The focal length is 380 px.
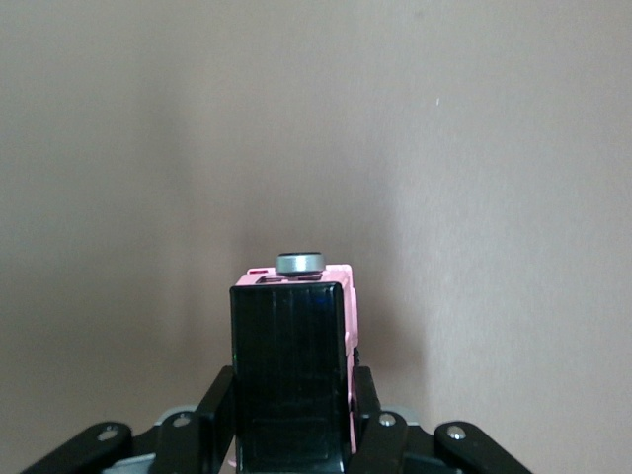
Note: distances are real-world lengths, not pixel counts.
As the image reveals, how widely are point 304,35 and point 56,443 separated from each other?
0.232 meters

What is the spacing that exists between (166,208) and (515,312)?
0.166m

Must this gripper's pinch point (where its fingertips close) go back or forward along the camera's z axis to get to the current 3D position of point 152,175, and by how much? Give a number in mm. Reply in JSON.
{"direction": "forward", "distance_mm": 20}

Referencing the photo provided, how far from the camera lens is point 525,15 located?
165mm

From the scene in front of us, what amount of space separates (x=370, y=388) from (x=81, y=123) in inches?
7.25

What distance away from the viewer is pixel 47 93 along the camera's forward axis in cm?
19.2

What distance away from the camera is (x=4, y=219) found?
0.637 ft

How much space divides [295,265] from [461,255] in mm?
77

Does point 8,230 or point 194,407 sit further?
point 8,230

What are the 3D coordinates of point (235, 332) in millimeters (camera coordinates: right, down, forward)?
(-29, 32, 133)

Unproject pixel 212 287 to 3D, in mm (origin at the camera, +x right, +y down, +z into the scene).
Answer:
(-50, 22, 181)

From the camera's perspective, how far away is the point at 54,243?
190 mm

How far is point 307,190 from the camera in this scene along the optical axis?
0.579 feet

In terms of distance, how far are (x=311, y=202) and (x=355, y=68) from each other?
6.4 centimetres

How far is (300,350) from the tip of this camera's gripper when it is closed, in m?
0.042

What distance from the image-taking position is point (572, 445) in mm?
161

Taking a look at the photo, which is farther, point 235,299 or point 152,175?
point 152,175

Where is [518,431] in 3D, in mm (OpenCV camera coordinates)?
(86, 82, 164)

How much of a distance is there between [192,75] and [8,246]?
128 mm

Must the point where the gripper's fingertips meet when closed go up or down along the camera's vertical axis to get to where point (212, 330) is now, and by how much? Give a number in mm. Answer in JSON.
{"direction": "up", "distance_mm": 20}

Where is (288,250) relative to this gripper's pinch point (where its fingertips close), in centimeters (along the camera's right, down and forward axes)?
(-0.4, -5.8, 1.4)

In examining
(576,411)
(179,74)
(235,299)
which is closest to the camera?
(235,299)

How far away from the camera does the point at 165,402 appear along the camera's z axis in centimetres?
18.3

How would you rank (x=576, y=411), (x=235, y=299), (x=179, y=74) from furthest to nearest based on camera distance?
(x=179, y=74) → (x=576, y=411) → (x=235, y=299)

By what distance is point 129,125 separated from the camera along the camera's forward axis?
0.186 m

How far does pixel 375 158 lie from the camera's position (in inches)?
6.79

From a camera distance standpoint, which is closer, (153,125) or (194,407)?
(194,407)
